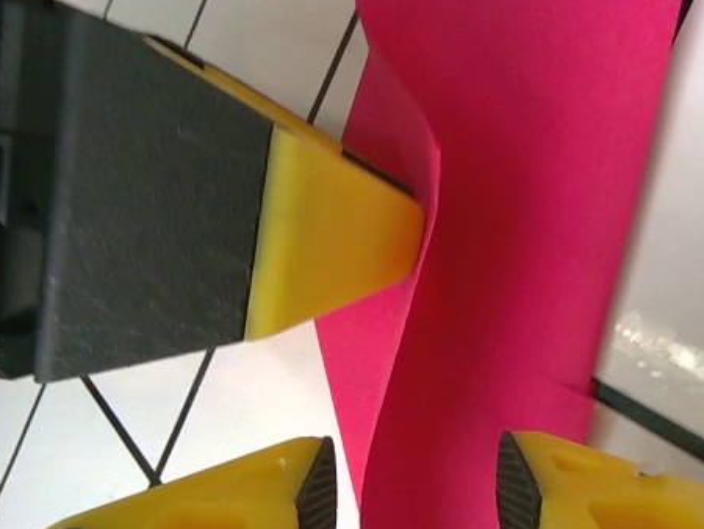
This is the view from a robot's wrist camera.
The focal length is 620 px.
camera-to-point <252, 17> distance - 9.2 in
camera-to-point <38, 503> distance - 10.4 in
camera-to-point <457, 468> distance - 5.3 in
